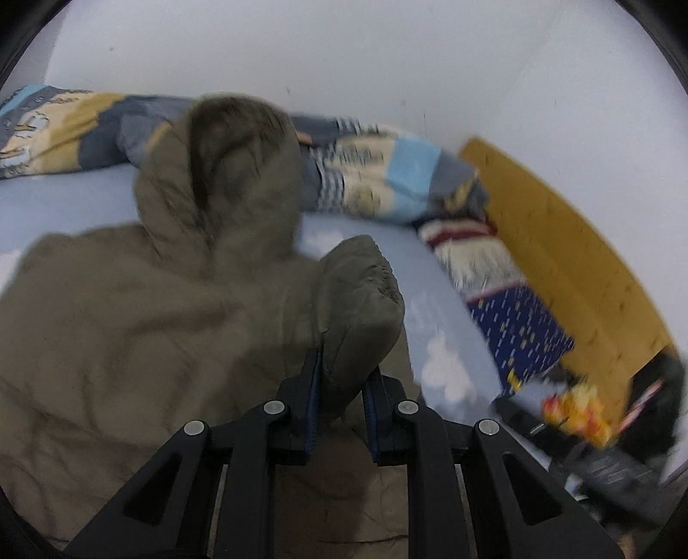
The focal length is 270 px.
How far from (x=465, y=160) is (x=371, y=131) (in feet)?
2.226

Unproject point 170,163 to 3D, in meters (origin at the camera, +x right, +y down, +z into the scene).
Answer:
(-0.241, -0.175, 0.284)

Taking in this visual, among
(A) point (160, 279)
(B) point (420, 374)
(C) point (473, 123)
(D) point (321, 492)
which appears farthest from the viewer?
(C) point (473, 123)

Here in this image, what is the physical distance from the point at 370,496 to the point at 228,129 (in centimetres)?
55.2

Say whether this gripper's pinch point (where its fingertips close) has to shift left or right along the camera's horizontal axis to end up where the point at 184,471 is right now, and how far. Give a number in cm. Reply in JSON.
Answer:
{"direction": "left", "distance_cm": 3.8}

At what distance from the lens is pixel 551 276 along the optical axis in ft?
2.274

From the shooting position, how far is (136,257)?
24.7 cm

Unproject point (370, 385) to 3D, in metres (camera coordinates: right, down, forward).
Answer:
(0.010, 0.036, 0.093)

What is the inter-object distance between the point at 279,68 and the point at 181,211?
0.747 m

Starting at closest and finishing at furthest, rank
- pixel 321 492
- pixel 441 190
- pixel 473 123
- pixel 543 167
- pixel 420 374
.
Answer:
pixel 321 492 → pixel 420 374 → pixel 441 190 → pixel 543 167 → pixel 473 123

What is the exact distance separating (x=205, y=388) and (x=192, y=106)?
15.41 inches

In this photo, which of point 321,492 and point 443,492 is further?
point 321,492

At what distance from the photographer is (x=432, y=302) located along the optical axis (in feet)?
1.749

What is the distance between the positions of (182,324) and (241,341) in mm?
64

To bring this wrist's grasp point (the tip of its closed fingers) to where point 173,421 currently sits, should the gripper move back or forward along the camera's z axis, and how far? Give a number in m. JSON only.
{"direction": "forward", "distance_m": 0.032}

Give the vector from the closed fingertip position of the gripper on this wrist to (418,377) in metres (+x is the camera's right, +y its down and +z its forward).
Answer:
(0.113, 0.098, 0.233)

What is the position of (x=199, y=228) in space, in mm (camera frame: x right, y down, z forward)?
(-198, -82, 321)

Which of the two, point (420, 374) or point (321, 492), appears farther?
point (420, 374)

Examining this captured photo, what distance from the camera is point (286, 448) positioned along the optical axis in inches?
2.45

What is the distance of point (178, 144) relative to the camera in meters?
0.283

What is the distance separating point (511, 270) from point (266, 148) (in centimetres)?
70.6

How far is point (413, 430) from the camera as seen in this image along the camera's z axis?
6.7 centimetres

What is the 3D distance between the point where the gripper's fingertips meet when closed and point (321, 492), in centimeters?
14.8

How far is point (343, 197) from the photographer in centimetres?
57.4

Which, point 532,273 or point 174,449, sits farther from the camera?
point 532,273

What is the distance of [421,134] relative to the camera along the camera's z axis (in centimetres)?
99.2

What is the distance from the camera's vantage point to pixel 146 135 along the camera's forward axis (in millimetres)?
351
